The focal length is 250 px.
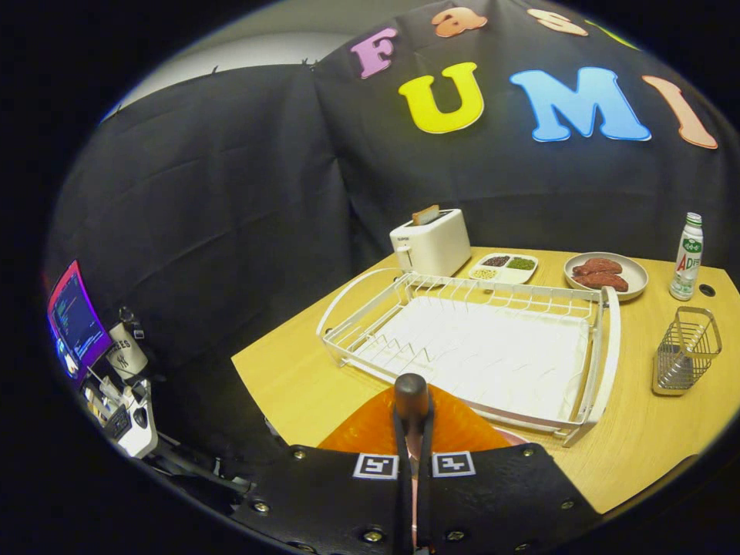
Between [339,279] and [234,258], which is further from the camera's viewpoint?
[339,279]

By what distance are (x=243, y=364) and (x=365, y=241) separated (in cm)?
85.8

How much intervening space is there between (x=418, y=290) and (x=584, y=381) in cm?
43.2

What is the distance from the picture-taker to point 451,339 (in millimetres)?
386

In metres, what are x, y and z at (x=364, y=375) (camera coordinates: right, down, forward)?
(-0.014, 0.176, 0.371)

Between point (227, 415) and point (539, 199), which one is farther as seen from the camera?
point (227, 415)

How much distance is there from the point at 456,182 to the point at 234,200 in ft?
2.603

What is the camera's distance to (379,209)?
1033 mm

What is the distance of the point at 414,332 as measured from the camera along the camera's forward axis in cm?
43.8

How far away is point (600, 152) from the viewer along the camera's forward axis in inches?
13.74

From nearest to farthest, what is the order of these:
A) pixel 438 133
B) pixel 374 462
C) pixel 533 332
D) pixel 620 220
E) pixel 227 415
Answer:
pixel 374 462, pixel 533 332, pixel 620 220, pixel 438 133, pixel 227 415

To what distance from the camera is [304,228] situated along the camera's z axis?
1007 millimetres

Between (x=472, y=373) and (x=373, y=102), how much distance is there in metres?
1.075

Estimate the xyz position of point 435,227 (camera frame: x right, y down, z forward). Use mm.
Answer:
(149, -135, 559)

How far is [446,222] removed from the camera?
0.583 m

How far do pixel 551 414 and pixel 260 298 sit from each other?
38.26 inches

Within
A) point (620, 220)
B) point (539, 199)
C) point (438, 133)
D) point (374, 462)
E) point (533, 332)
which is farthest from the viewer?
point (438, 133)

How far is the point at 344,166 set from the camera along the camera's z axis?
3.486ft

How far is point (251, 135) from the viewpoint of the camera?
78.5 centimetres

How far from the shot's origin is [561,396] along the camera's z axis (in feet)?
0.664

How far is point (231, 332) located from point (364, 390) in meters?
0.739

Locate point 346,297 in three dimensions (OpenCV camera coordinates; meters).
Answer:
(-0.066, 0.064, 0.696)

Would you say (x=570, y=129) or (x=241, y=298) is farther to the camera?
(x=241, y=298)
